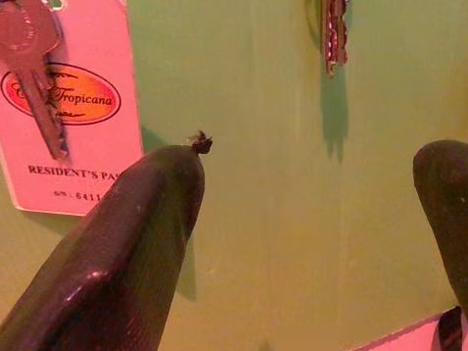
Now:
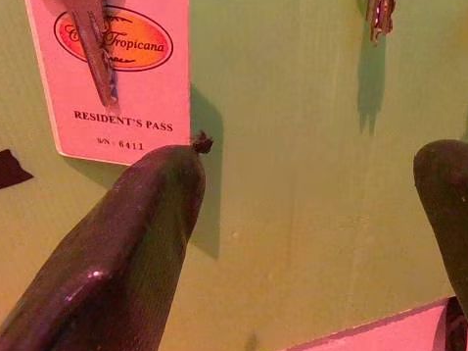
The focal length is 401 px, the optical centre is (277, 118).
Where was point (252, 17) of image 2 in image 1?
[205, 59]
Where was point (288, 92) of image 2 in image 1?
[250, 128]
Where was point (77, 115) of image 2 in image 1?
[32, 169]
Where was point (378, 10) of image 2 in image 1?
[330, 44]
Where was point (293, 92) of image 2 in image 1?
[255, 128]
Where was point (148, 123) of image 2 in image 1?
[103, 174]
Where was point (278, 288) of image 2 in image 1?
[261, 320]
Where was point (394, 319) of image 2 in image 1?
[386, 340]
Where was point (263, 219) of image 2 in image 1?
[238, 253]
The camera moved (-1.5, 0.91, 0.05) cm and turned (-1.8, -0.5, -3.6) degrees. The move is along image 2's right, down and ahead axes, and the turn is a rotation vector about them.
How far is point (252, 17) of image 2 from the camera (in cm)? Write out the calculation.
In image 1: (205, 59)
Lens distortion: small
With the camera's turn undone = (205, 59) rotated by (1.8, 0.5, 3.6) degrees = (212, 42)
Disparity in x = 212 - 252 = -40 px
Pixels from centre = 212 - 277 = -65 px
Depth = (focal length × move right - pixels from centre × move ahead) / disparity = (401 × (-1.5) - (-65) × 0.05) / (-40) = (-601.5 - (-3.25)) / (-40) = -598.25 / (-40) = 15.0 cm
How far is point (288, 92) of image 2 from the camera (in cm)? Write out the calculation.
In image 1: (250, 128)
Lens distortion: small
With the camera's turn undone = (250, 128) rotated by (1.8, 0.5, 3.6) degrees = (253, 114)
Disparity in x = 253 - 288 = -35 px
Pixels from centre = 253 - 277 = -24 px
Depth = (focal length × move right - pixels from centre × move ahead) / disparity = (401 × (-1.5) - (-24) × 0.05) / (-35) = (-601.5 - (-1.2)) / (-35) = -600.3 / (-35) = 17.2 cm
